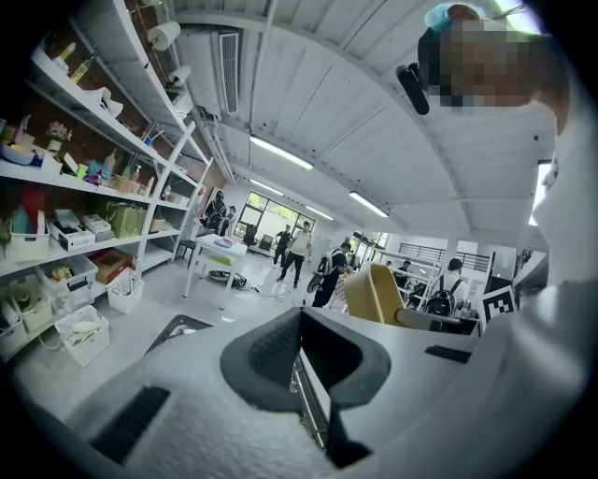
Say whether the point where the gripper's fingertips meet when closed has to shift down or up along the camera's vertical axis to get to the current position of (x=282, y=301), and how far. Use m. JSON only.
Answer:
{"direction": "down", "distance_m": 1.144}

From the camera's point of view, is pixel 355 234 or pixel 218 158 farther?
pixel 355 234

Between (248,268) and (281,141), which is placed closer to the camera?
(281,141)

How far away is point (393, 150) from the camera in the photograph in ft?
5.475

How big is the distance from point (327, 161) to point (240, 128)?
72.65 inches

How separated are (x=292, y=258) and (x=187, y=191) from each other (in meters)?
2.851

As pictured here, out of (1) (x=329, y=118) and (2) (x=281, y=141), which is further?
(2) (x=281, y=141)

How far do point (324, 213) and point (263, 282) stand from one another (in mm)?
3034

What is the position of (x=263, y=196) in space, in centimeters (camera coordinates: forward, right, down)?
(480.1, -124.6, -148.2)

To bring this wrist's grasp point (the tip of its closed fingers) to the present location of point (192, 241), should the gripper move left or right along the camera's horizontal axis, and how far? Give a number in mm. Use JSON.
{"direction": "left", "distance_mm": 2054}

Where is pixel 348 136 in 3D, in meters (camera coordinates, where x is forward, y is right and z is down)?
(1.814, 0.763, -1.573)

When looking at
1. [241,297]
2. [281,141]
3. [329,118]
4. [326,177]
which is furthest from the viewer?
[326,177]

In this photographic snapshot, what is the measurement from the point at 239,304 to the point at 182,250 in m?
1.733

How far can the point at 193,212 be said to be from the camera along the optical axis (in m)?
2.408

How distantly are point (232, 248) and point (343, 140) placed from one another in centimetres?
234.0

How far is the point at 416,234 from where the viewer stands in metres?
3.484

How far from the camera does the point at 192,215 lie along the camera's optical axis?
234.9cm

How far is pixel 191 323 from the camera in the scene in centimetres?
49.2

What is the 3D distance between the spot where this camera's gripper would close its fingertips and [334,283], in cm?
273.9

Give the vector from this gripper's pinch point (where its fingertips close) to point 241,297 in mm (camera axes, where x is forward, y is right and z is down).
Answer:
(2004, -950, 918)

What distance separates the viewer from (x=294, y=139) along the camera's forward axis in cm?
235.9

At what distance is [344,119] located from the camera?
1.543m

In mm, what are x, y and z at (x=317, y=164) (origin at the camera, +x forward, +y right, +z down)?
(2738, 378, -1562)

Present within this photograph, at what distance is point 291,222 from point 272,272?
1.866 meters

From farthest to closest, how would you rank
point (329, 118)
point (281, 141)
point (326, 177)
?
point (326, 177) → point (281, 141) → point (329, 118)

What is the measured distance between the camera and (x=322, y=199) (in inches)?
185.07

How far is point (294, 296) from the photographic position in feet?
9.815
